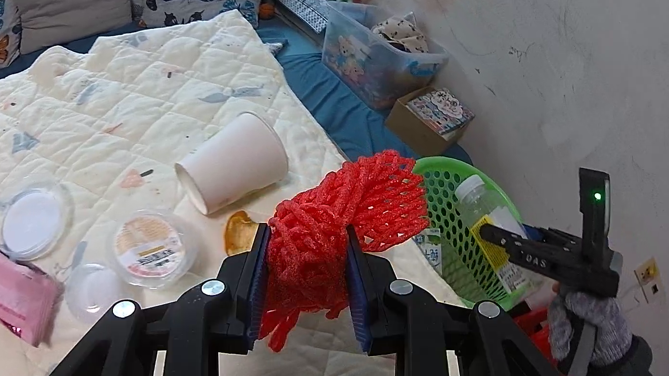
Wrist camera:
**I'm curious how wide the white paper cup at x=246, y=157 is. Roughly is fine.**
6 centimetres.

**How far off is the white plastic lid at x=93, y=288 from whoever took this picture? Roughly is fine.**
18 centimetres.

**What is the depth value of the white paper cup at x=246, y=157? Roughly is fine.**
25 centimetres.

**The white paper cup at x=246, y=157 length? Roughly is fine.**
10 centimetres.

